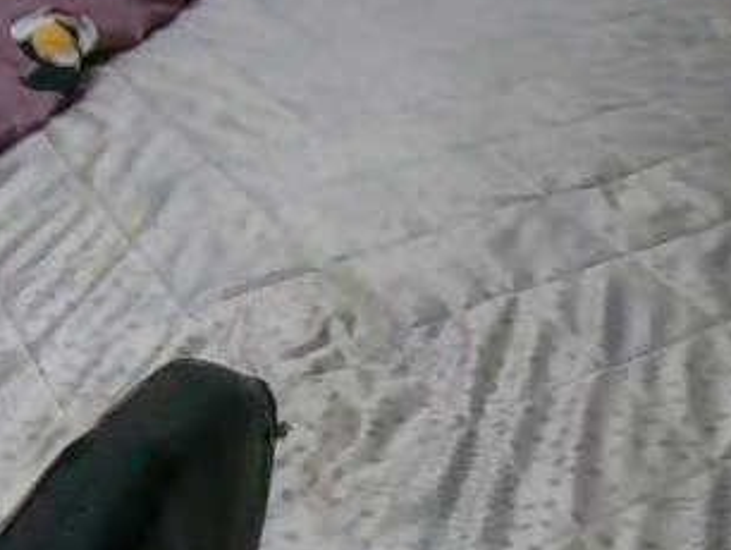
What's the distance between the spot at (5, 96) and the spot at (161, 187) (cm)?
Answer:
21.3 cm
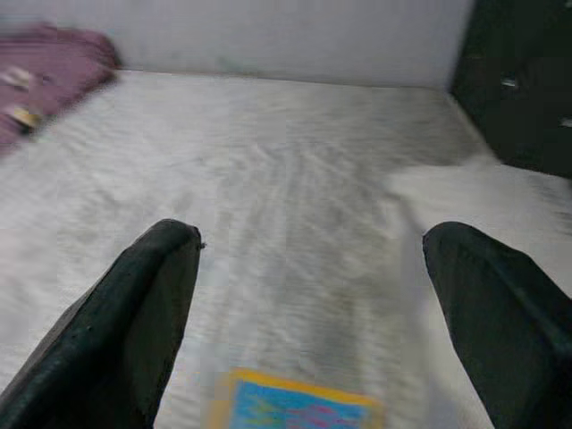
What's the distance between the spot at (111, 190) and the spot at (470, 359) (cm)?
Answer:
82.7 cm
